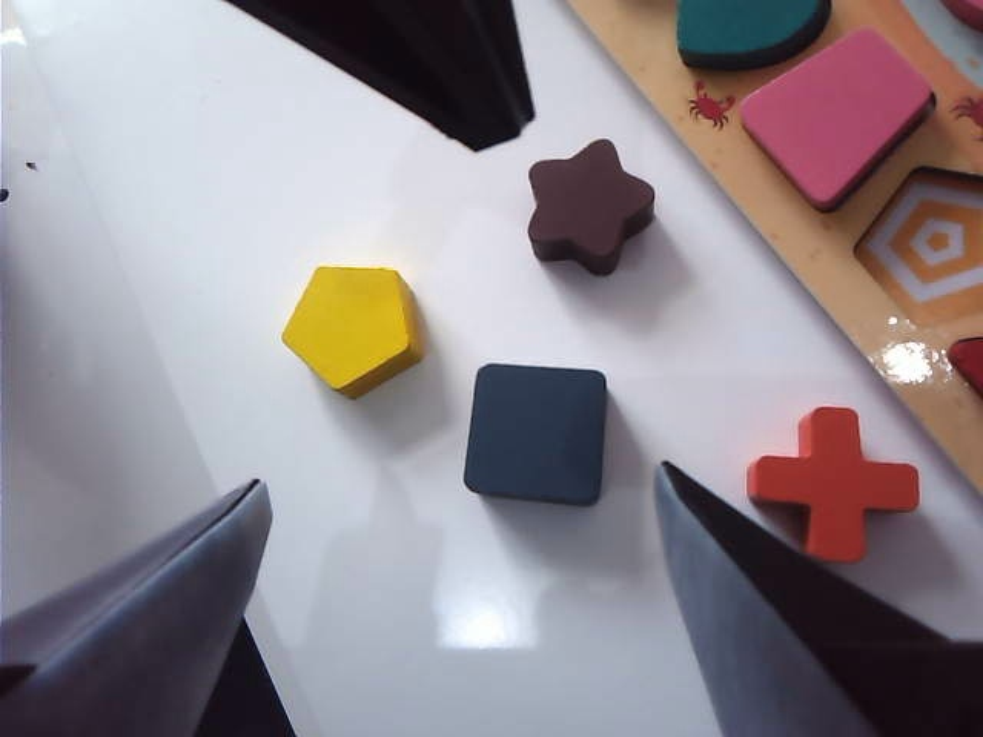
Of the cube and the counter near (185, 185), the one sitting further away is the counter.
The cube is roughly 3 centimetres across.
